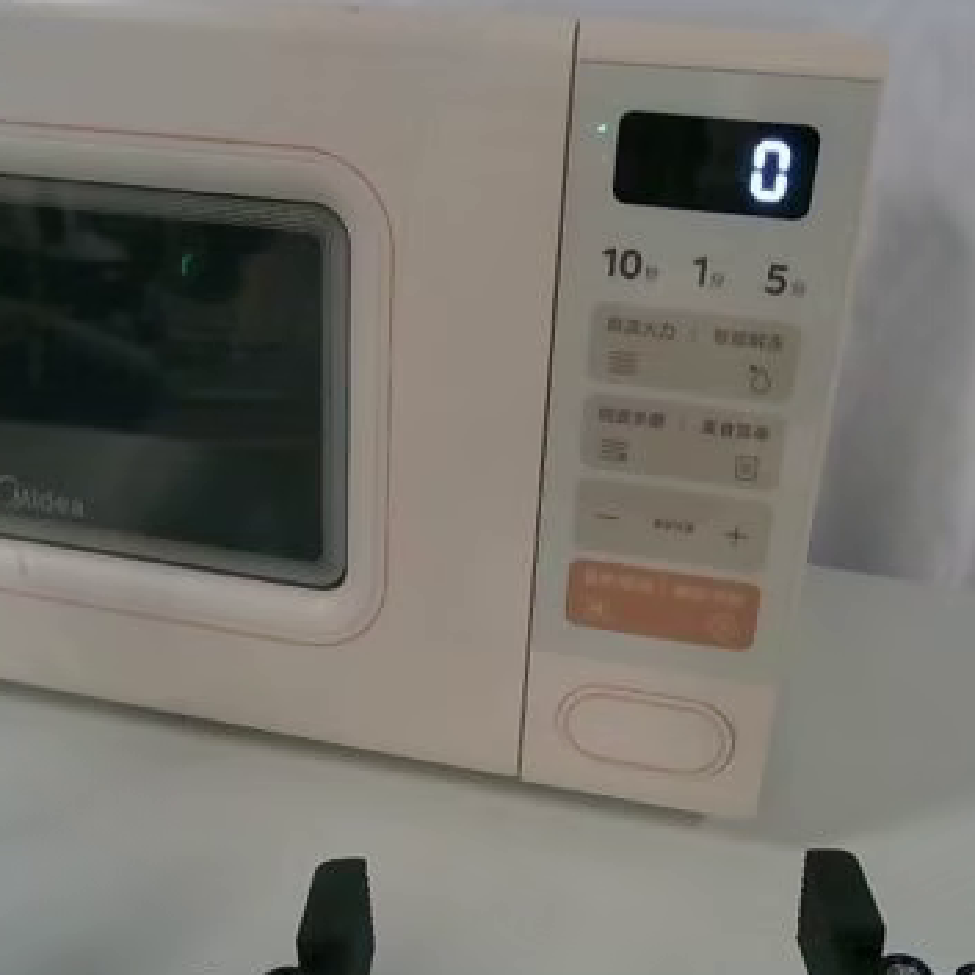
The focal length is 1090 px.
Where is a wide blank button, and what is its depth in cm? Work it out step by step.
Position in the image: (647, 730)
Edges: (559, 718), (734, 745)
Span in the image = √((734 - 559)² + (745 - 718)²) = 177 px
Real span ≈ 5.8 cm
Depth = focal length × real span / span in the image = 1090 × 5.8 / 177 = 35.7 cm
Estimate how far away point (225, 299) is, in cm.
33.8
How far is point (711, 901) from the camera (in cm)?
34.6
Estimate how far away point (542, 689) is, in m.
0.359
